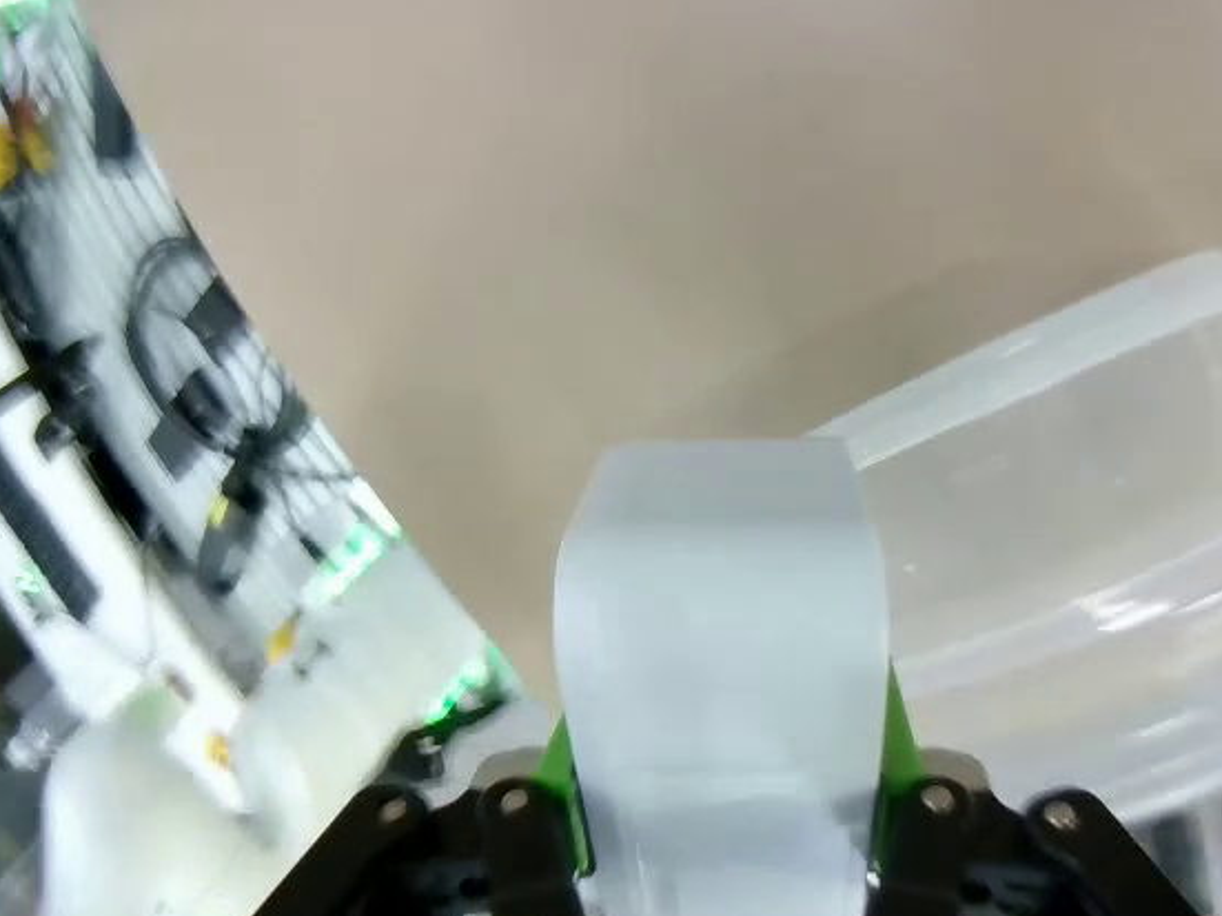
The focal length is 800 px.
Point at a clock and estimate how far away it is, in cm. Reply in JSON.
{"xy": [724, 677], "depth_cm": 10.3}
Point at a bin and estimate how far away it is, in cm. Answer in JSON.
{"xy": [1134, 522], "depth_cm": 33.9}
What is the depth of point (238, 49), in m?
0.349
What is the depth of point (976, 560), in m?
0.373
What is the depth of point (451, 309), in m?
0.389
